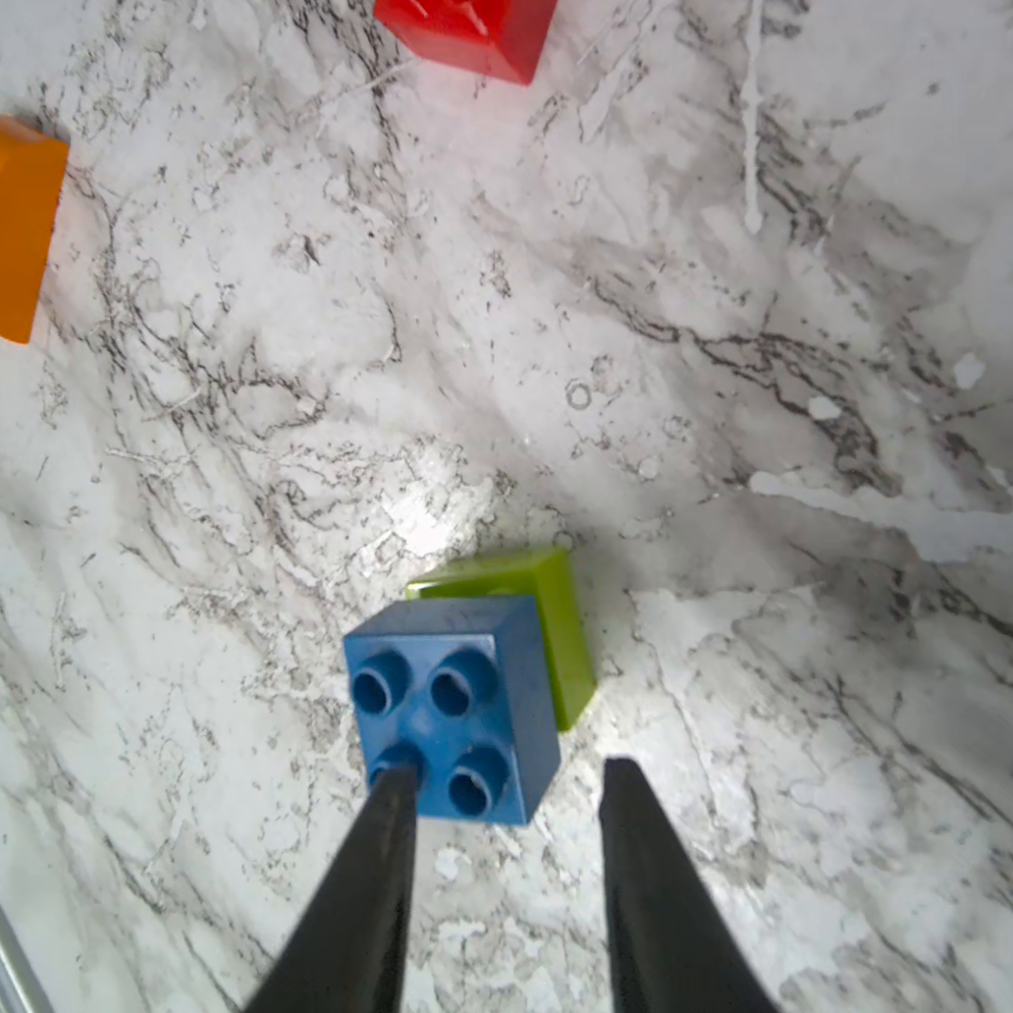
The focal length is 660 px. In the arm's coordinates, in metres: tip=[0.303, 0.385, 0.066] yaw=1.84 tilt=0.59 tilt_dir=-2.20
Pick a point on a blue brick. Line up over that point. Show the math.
Blue brick: at (451, 680)
Where the gripper would land: (559, 737)
Offset right in the picture ≈ -0.015 m
Offset up in the picture ≈ 0.012 m
Picture right, in the arm's axes = (cos(yaw), sin(yaw)) = (cos(1.84), sin(1.84)) = (-0.266, 0.964)
Picture up, in the arm's axes = (-sin(yaw), cos(yaw)) = (-0.964, -0.266)
Move = offset right · picture right + offset up · picture up = -0.015 · (-0.266, 0.964) + 0.012 · (-0.964, -0.266) = (-0.008, -0.018) m
New position = tip + move = (0.303, 0.385) + (-0.008, -0.018) = (0.295, 0.367) m
Length of the move = √((-0.008)² + (-0.018)²) = 0.01970 m
Lined up already (within 0.02 m)? 0.01970 < 0.02, so yes
